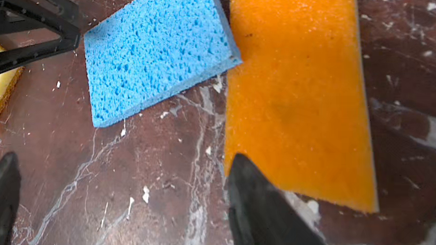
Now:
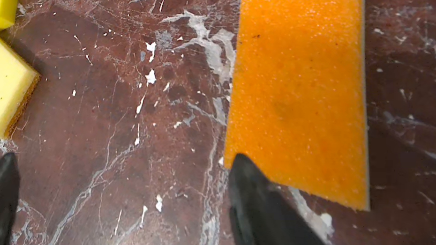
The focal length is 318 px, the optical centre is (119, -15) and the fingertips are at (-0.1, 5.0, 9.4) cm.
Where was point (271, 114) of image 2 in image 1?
[269, 116]
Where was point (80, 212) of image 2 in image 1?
[66, 205]
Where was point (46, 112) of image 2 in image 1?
[29, 105]
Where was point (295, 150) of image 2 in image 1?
[298, 153]
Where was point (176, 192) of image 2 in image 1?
[163, 183]
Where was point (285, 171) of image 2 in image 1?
[289, 176]
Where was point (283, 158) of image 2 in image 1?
[286, 162]
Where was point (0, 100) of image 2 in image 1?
out of view
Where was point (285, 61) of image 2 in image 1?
[280, 59]
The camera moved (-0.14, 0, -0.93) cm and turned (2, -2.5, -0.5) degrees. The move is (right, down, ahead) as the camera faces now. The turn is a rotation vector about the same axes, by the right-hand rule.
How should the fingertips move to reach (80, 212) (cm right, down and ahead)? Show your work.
Same point in image 1: (66, 205)
Lens distortion: small
Without the rotation = (66, 205) rotated by (-2, 2.5, 0.5) degrees = (77, 220)
Parallax in y = 220 - 212 = 8 px, too small to triangulate
Depth ≈ 24.8 cm
Right of the camera ≈ -3.0 cm
Down from the camera ≈ 16.6 cm
From the fingertips = (right, down, depth) - fingertips = (-3.0, 16.6, 24.8) - (-0.1, 5.0, 9.4) = (-2.9, 11.6, 15.4) cm
If I closed now, would that point be between the fingertips? no
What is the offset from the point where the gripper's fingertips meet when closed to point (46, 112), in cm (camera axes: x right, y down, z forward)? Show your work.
Same point in image 1: (29, 105)
Lens distortion: small
Without the rotation = (29, 105) rotated by (-2, 2.5, 0.5) degrees = (42, 116)
Parallax in x = 42 - 46 = -4 px, too small to triangulate
Depth ≈ 31.3 cm
Right of the camera ≈ -7.2 cm
Down from the camera ≈ 11.7 cm
From the fingertips = (right, down, depth) - fingertips = (-7.2, 11.7, 31.3) - (-0.1, 5.0, 9.4) = (-7.1, 6.7, 21.9) cm
If I closed now, would that point be between the fingertips? no
